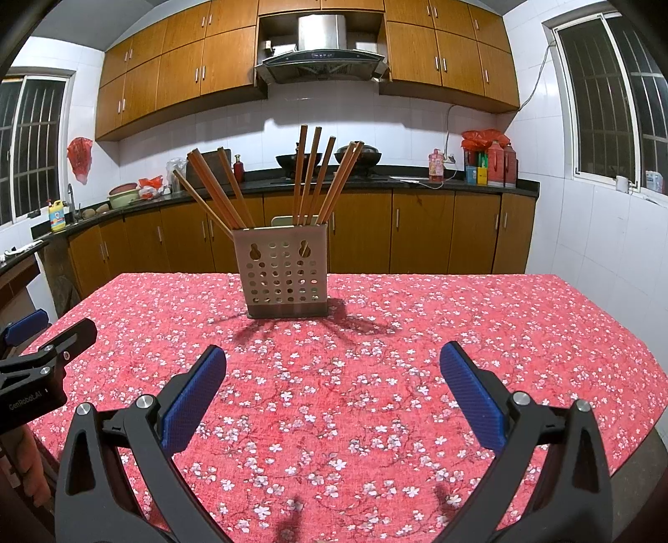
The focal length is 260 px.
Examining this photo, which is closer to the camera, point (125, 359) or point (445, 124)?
point (125, 359)

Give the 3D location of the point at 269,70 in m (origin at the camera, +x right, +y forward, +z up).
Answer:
(-0.443, 1.332, 1.378)

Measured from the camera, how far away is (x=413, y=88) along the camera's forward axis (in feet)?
4.86

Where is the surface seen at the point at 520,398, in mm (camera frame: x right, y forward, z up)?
(61, 60, -42)

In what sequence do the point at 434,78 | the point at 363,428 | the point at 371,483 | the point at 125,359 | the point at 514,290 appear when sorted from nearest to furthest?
the point at 371,483 < the point at 363,428 < the point at 125,359 < the point at 514,290 < the point at 434,78

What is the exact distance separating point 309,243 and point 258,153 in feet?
6.08

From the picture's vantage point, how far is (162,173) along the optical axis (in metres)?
1.86

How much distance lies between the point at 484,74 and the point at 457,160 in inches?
32.50

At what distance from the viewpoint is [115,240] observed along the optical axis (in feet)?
4.40

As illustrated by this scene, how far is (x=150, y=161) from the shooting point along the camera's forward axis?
1809mm

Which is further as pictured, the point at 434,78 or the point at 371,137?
the point at 371,137

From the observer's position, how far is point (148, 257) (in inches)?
61.09

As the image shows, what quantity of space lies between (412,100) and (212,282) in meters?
2.08

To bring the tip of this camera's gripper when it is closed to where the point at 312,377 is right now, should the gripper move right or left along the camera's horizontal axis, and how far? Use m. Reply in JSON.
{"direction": "left", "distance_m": 0.025}

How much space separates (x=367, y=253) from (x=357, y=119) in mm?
1106

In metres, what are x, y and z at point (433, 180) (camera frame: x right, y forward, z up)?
(0.724, 1.700, 0.663)

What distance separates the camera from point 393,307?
421 millimetres

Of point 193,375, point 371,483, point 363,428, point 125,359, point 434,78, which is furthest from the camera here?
point 434,78

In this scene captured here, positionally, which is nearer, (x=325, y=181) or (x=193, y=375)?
(x=193, y=375)

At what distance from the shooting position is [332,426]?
0.702 feet

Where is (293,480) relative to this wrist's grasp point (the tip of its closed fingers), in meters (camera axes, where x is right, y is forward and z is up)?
(-0.034, 0.028, -0.135)

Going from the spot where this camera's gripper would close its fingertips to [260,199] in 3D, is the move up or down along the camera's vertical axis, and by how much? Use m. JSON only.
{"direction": "up", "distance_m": 0.459}

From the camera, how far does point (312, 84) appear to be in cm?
166.5

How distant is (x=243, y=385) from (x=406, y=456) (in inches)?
7.43

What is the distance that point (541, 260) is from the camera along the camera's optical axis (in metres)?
1.46

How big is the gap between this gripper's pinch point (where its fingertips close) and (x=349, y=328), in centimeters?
24.6

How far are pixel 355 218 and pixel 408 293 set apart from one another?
1099 mm
